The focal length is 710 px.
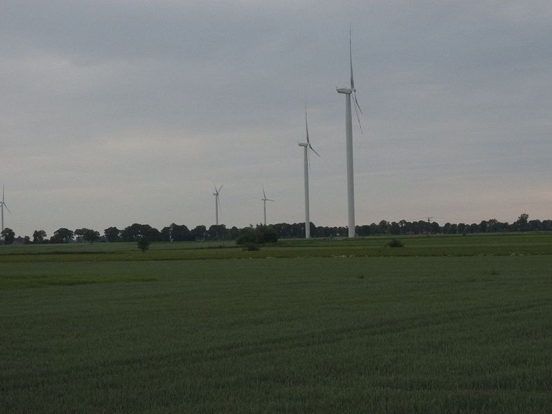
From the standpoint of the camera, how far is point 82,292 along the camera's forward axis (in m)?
32.9

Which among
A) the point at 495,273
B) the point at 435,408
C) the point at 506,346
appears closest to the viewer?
the point at 435,408

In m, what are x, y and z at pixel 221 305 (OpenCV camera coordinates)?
(-1.89, 3.38, 24.55)

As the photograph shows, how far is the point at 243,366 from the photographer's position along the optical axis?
1281cm

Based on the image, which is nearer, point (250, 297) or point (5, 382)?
point (5, 382)

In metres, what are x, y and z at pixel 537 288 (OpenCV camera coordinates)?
(10.50, 3.25, 28.64)

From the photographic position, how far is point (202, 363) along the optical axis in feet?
43.2

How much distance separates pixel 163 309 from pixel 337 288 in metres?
10.1

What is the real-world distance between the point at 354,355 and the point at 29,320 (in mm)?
11389

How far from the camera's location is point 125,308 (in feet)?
78.8

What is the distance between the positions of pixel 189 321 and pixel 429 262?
3889 centimetres

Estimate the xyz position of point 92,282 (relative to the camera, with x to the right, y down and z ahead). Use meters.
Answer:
(-10.43, 4.29, 40.50)

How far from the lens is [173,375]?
39.9 feet

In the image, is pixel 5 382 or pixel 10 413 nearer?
pixel 10 413

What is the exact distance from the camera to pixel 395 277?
3872 cm

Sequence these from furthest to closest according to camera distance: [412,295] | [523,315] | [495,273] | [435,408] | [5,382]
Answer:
1. [495,273]
2. [412,295]
3. [523,315]
4. [5,382]
5. [435,408]

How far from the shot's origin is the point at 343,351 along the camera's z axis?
46.5ft

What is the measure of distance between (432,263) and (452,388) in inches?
1722

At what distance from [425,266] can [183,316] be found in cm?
3110

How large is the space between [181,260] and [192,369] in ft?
219

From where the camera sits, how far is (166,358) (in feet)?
45.3

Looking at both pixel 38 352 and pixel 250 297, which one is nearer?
pixel 38 352

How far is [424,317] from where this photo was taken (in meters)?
19.5
